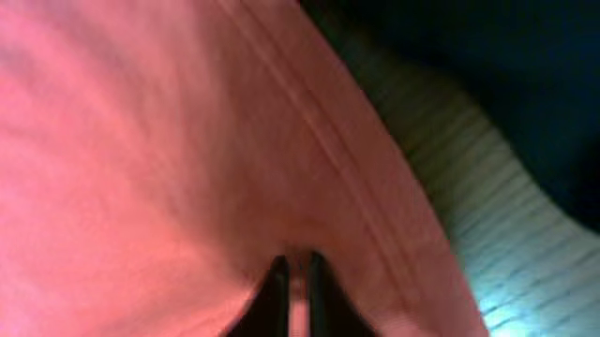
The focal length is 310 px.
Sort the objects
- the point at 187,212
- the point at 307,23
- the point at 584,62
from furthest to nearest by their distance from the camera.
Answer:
the point at 187,212
the point at 307,23
the point at 584,62

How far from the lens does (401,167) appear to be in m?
0.085

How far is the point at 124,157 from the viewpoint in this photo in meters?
0.112

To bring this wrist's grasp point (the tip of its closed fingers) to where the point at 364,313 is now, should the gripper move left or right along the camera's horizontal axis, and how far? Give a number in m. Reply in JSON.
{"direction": "right", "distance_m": 0.021}

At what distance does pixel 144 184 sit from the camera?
112 mm

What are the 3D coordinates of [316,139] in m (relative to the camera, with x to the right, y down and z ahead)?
(0.006, -0.008, 0.089)

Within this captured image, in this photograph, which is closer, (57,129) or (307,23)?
(307,23)

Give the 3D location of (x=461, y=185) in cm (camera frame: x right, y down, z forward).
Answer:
(4.4, 0.5, 8.1)

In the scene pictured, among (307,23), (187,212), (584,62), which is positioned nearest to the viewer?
(584,62)

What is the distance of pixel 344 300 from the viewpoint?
6.6 cm

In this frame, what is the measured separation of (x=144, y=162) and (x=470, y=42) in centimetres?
10.8

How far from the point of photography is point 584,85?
0.066 m

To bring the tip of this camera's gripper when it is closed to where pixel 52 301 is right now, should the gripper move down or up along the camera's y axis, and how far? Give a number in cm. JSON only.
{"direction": "down", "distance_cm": 2.6}

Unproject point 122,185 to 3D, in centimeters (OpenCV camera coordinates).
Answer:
(-6.7, 0.7, 11.5)

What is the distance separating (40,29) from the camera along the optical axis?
11.2 cm

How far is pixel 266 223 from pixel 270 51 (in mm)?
53

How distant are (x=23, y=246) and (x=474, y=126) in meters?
0.183

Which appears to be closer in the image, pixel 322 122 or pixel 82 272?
pixel 322 122

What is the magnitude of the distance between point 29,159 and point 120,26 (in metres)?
0.073

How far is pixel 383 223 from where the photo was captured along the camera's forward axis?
3.45 inches

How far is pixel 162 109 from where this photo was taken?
0.337ft

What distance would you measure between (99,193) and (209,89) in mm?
65

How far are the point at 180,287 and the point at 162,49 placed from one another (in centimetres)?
8.6

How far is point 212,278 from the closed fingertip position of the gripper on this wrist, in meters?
0.035

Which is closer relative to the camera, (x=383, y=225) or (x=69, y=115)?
(x=383, y=225)

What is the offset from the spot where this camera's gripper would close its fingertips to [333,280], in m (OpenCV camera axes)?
(0.009, -0.007, -0.020)

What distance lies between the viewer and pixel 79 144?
117 mm
